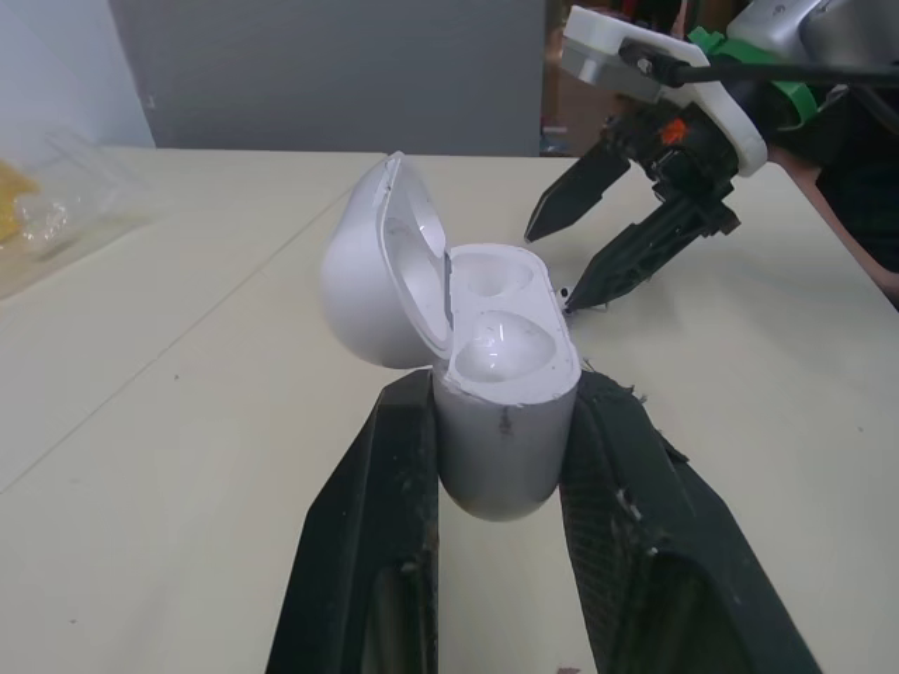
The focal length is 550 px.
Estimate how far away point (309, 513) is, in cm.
6.5
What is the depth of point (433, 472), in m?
0.070
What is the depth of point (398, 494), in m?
0.064
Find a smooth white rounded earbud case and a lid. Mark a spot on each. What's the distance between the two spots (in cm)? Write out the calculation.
Smooth white rounded earbud case: pixel (472, 312), depth ≈ 8.9 cm
Lid: pixel (385, 270), depth ≈ 7.2 cm
Offset in the image plane ≈ 1.3 cm
Depth offset = 8.9 - 7.2 = 1.7 cm
Distance = sqrt(offset in the image plane^2 + depth offset^2) = sqrt(1.3^2 + 1.7^2) = 2.1 cm
